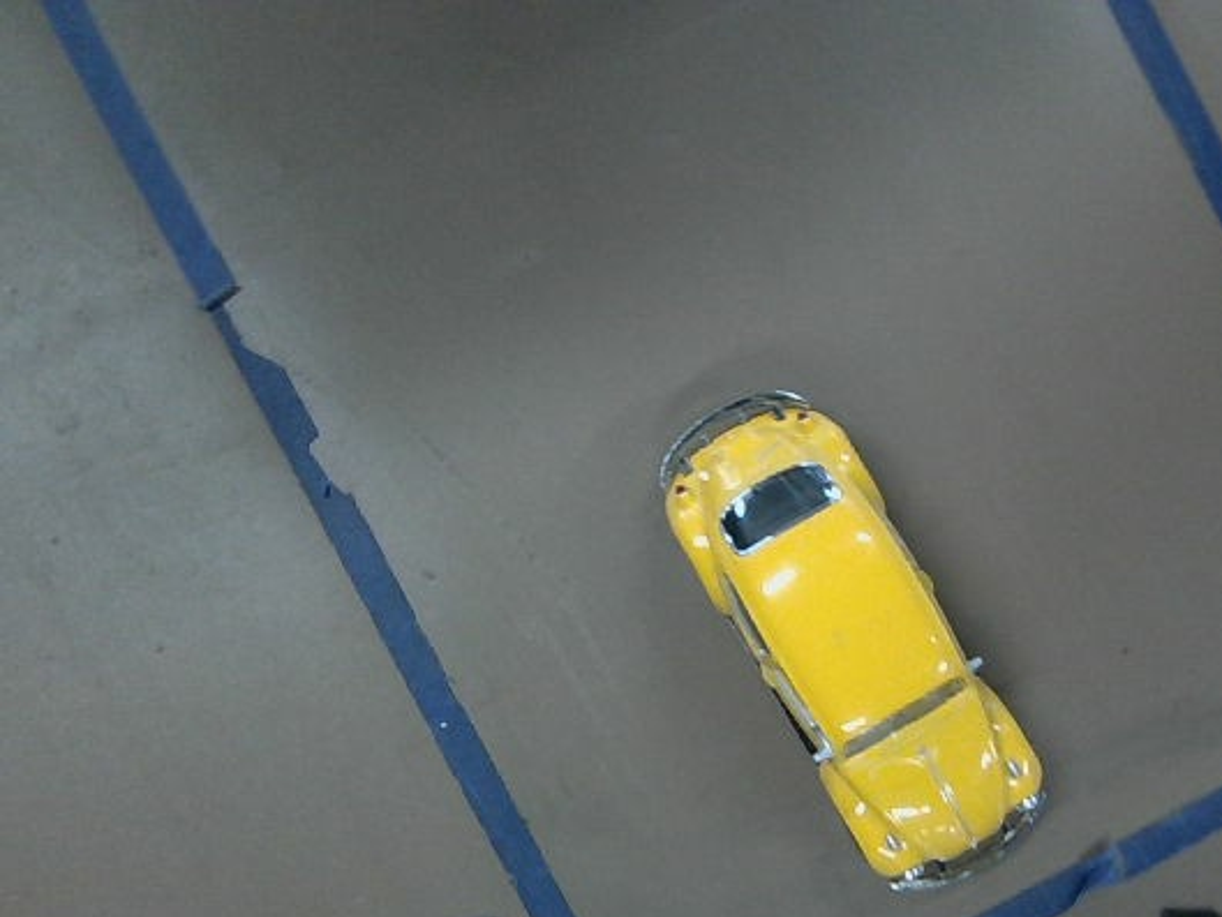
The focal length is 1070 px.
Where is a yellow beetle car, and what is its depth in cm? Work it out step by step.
Pixel: (932, 772)
Opposite edges: (771, 684), (932, 589)
Span in the image = √((932 - 771)² + (684 - 589)²) = 187 px
Real span ≈ 4.3 cm
Distance from the camera = focal length · real span / span in the image = 1070 · 4.3 / 187 = 24.6 cm
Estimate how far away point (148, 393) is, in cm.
27.0
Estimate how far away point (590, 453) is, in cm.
27.2
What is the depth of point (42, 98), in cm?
26.9
